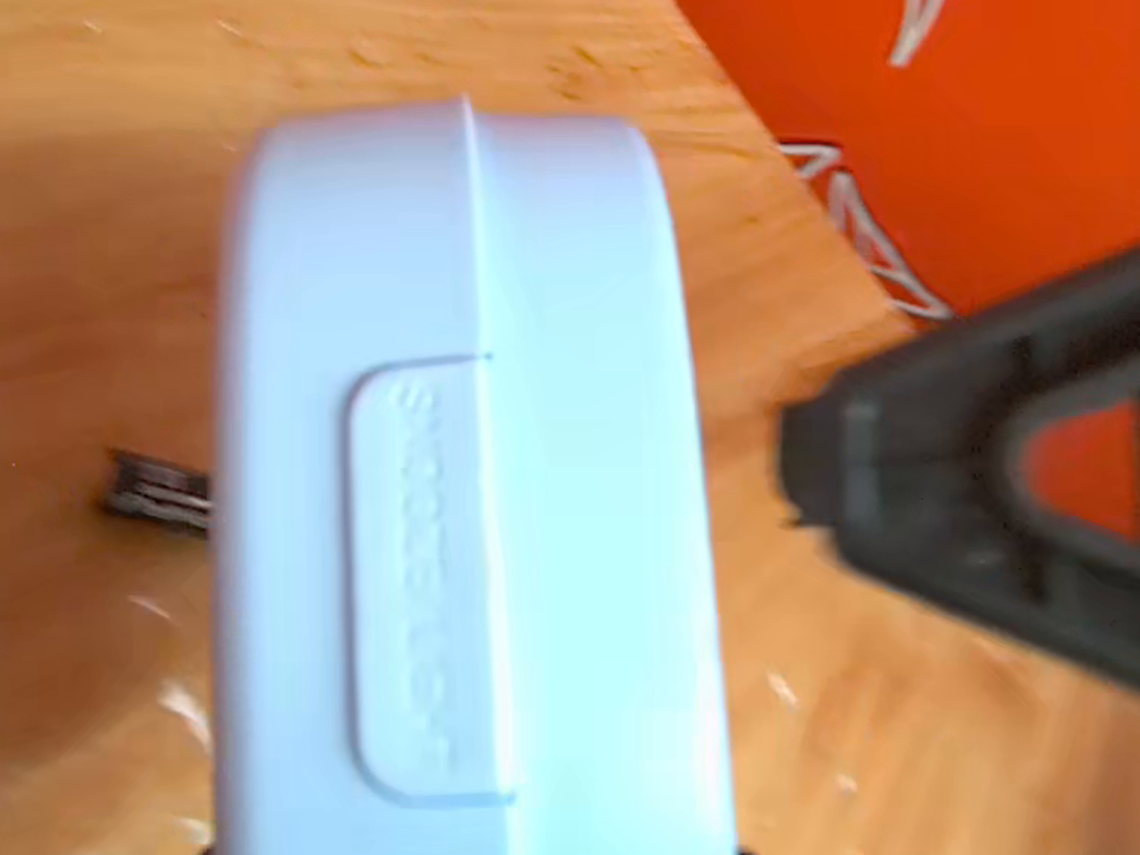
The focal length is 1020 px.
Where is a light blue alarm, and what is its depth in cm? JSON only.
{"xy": [460, 583], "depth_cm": 7.5}
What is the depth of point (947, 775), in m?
0.371
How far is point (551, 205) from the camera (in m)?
0.086
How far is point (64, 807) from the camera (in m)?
0.192
